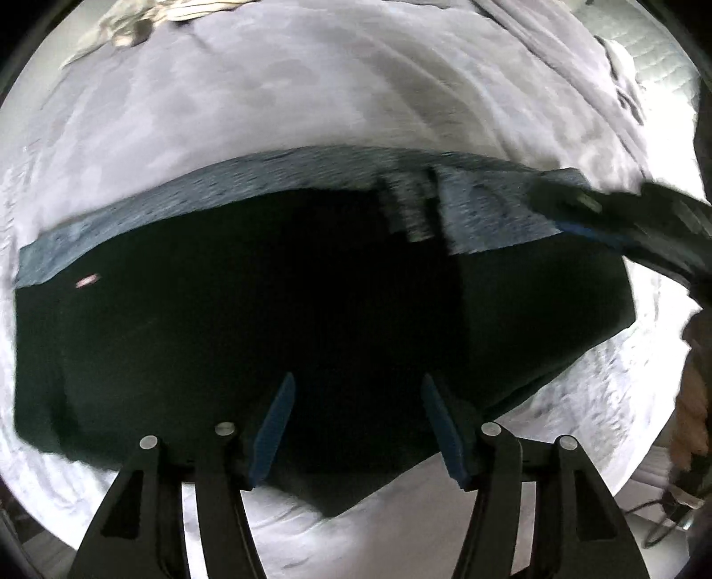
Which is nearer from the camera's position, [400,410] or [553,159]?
[400,410]

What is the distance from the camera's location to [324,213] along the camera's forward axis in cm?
15.4

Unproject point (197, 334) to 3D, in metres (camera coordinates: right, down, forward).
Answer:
(-0.091, 0.017, 0.136)

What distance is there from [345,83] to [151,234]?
0.636 feet

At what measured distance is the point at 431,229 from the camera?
15.9 cm

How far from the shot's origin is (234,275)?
0.14 metres

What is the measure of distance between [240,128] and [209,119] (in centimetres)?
3.5

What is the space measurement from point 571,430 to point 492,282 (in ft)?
0.53

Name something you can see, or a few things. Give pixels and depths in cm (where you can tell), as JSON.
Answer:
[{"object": "pale bedspread", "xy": [312, 89], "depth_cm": 17.4}, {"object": "blue patterned inner band", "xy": [223, 192]}, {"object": "grey sheet", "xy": [579, 67]}]

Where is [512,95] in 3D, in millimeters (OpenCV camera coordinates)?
(183, -246, 216)

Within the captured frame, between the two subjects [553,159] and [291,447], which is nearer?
[291,447]

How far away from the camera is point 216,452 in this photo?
0.06 meters

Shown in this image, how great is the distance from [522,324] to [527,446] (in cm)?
11.1

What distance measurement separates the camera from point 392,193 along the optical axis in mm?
158

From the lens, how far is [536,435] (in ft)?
0.54

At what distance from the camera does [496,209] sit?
0.16 meters

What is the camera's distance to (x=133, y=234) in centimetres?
13.7
